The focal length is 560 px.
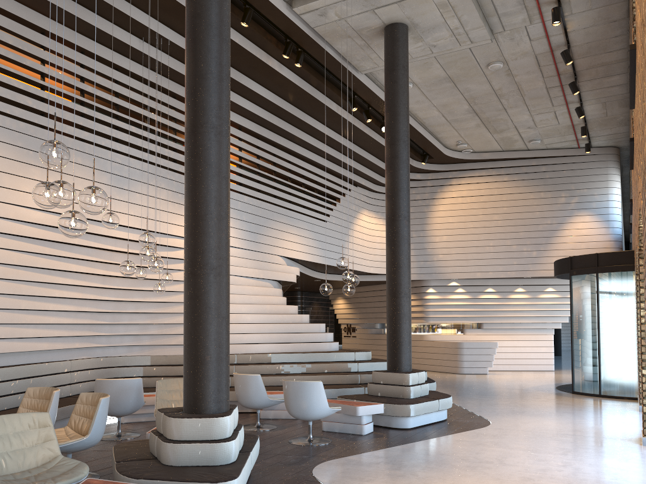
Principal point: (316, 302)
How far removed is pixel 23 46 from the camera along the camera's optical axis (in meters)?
6.95

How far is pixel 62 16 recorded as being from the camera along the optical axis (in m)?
7.17

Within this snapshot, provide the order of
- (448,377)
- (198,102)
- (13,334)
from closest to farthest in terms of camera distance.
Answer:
(198,102), (13,334), (448,377)

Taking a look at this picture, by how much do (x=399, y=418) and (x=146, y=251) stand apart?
398 cm

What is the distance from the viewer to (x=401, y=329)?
8269 mm

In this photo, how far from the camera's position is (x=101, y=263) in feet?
26.8

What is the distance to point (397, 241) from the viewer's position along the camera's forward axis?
8.32 meters

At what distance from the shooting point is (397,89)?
27.6 feet

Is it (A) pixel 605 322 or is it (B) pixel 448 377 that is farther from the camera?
(B) pixel 448 377

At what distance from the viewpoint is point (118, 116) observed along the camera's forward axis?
8221mm

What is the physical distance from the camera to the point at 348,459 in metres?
5.84

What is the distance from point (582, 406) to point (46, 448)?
8.44m

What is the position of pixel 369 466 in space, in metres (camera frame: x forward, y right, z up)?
(5.55, 0.53, -1.64)

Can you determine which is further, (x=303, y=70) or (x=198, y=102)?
(x=303, y=70)

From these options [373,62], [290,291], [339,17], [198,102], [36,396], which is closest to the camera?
[198,102]

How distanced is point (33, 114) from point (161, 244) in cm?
266

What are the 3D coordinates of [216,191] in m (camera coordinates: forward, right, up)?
(4.50, -0.81, 0.90)

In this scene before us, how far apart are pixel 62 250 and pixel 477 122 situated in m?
9.77

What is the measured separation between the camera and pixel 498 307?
1641 cm

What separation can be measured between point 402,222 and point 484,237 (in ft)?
26.5

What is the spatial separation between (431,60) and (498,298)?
8565 mm

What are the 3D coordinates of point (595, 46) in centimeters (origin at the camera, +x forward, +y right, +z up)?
(948, 476, 436)

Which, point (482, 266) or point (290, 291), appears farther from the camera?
point (290, 291)
